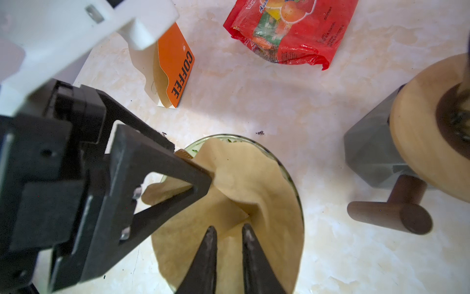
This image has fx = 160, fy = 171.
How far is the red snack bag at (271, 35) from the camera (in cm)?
25.3
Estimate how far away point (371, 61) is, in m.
0.23
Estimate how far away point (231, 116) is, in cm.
28.1
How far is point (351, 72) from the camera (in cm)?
23.9
